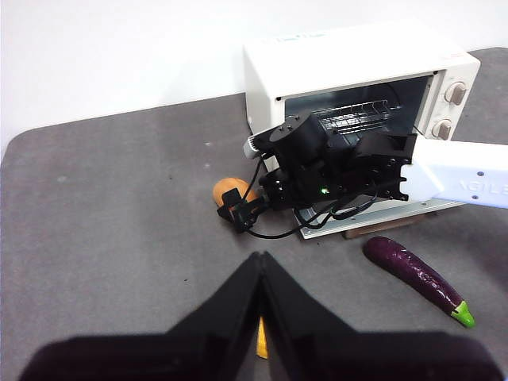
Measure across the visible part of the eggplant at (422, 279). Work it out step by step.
Physical size ≈ 3.7 cm
Edges: (416, 289), (431, 268)
Size in the image = √((431 - 416)² + (289 - 268)²) = 26 px
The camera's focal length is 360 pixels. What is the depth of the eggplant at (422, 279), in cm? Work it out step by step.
Depth = focal length · physical size / size in the image = 360 · 3.7 / 26 = 51.2 cm
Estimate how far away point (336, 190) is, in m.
0.437
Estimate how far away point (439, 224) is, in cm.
60.3
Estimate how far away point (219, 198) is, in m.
0.610
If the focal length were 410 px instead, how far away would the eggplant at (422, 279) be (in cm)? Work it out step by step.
Depth = focal length · physical size / size in the image = 410 · 3.7 / 26 = 58.3 cm
